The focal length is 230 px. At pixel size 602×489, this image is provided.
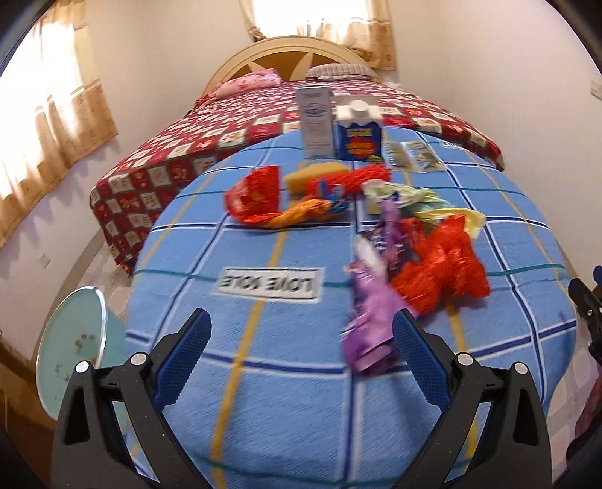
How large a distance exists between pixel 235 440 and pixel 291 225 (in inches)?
8.36

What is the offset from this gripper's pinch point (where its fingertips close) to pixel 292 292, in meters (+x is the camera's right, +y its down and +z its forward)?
(-0.007, 0.002, 0.060)

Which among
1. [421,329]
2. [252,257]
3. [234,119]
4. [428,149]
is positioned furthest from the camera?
[234,119]

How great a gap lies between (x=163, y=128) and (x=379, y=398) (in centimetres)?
301.1

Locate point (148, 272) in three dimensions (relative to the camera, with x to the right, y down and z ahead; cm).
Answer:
(-17.1, 2.8, 21.8)

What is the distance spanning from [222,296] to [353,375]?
0.411ft

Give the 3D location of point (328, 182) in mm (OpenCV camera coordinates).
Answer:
(30, -71, 246)

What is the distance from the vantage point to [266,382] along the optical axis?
0.428 feet

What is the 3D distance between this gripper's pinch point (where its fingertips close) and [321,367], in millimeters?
46

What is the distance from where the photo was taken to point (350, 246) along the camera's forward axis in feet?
0.722

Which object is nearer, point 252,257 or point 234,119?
point 252,257

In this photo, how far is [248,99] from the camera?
1.308 metres

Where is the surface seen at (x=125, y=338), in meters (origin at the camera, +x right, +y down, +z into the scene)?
(-0.170, 0.088, 0.163)

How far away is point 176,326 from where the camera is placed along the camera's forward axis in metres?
0.167

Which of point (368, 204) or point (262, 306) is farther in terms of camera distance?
point (368, 204)

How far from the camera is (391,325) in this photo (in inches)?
4.98

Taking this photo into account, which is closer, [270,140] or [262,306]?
[262,306]

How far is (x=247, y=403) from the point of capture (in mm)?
119

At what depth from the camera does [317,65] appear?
1820mm

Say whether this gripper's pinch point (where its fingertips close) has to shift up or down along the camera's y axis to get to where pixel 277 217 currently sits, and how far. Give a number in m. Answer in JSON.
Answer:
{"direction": "up", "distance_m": 0.067}

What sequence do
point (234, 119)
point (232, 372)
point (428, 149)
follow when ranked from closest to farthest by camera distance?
1. point (232, 372)
2. point (428, 149)
3. point (234, 119)

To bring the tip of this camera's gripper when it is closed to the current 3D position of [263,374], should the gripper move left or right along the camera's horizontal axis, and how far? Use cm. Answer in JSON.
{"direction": "left", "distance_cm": 2.5}

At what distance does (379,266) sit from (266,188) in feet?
0.489

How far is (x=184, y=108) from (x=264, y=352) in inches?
115.16

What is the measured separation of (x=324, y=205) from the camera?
0.234 meters

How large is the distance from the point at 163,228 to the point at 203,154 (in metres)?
0.436

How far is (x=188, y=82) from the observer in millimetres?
1907
